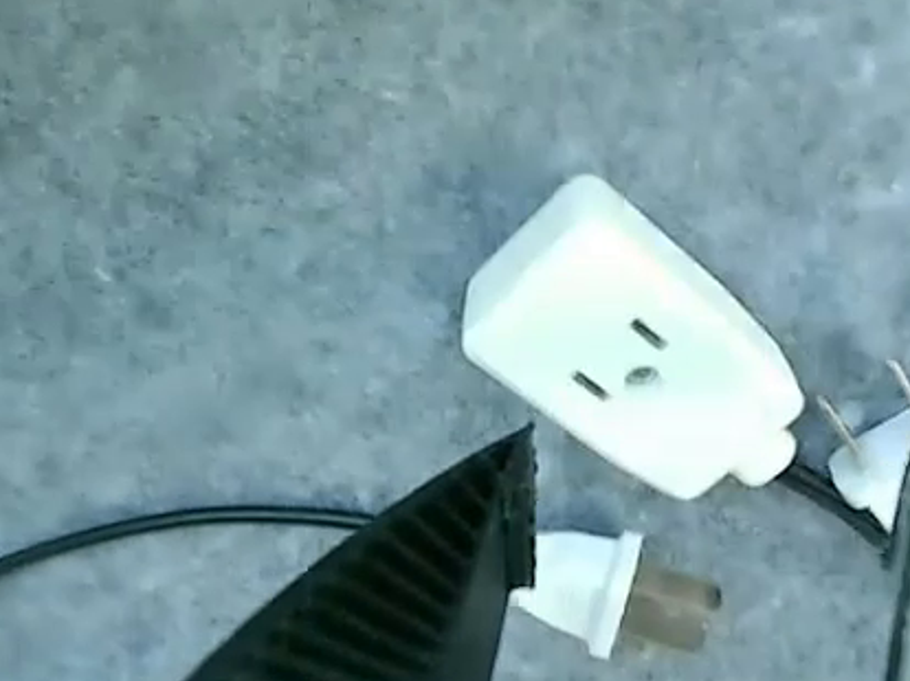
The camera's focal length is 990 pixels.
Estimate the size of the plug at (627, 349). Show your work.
Physical span: about 5.7 cm
Edge pixels: (506, 242), (773, 478)
Span in the image = sqrt((773 - 506)^2 + (478 - 242)^2) = 356 px
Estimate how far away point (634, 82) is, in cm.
15.3
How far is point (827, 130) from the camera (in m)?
0.154
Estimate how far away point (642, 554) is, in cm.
18.0
